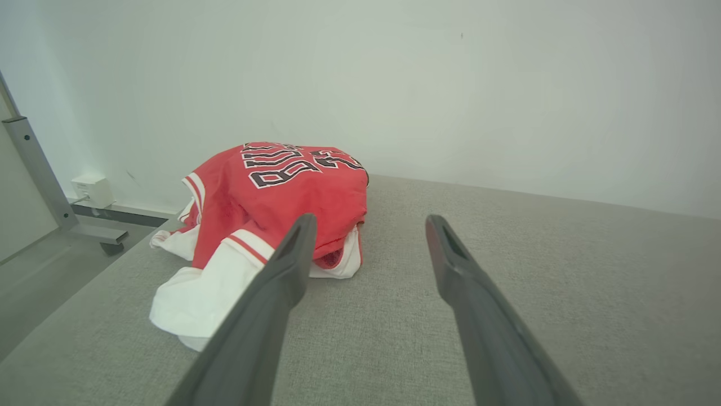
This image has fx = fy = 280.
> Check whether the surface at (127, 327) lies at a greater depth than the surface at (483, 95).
no
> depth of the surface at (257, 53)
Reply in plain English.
About 60.6 cm.
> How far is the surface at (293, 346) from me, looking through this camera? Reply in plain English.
21.3 cm from the camera.
